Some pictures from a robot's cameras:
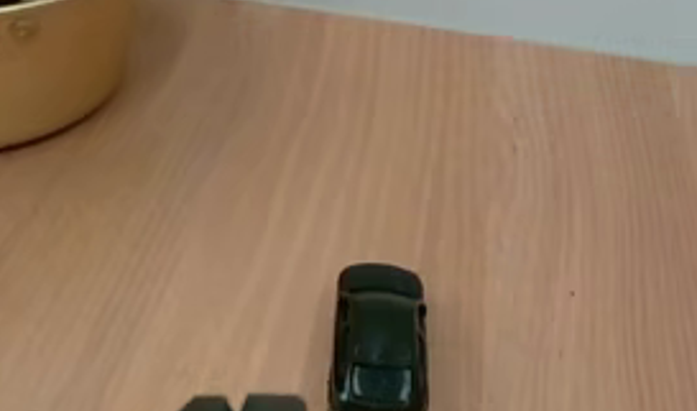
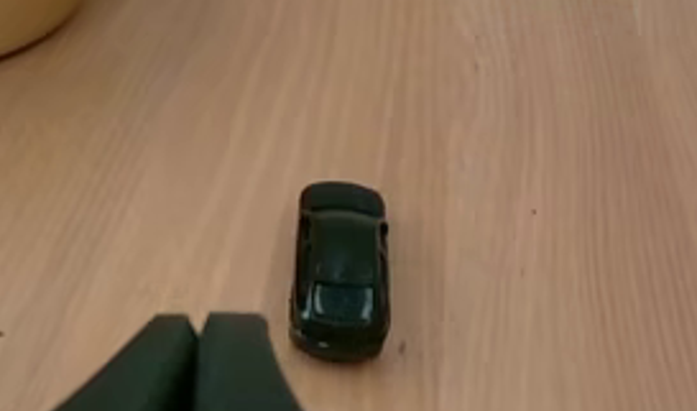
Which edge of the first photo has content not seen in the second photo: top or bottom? Top.
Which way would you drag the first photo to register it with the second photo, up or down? Up.
